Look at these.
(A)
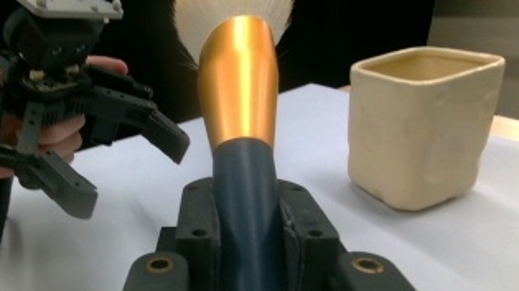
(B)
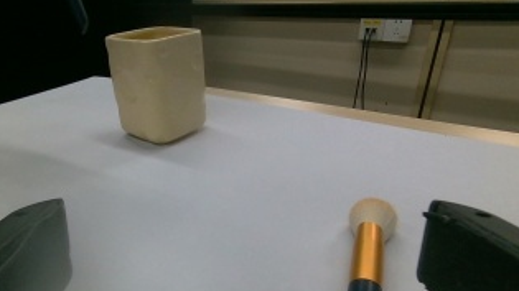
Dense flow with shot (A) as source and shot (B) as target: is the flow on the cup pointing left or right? left
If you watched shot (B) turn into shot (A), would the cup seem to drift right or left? right
